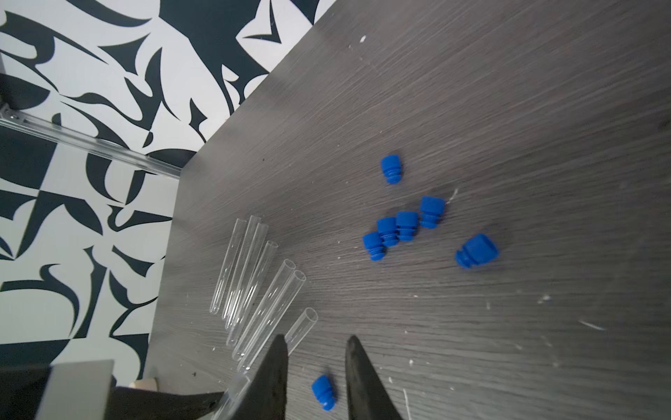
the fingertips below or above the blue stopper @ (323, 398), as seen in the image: above
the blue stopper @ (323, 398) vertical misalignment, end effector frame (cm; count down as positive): 13
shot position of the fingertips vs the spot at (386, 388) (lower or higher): higher
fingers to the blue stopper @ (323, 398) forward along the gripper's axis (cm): 5
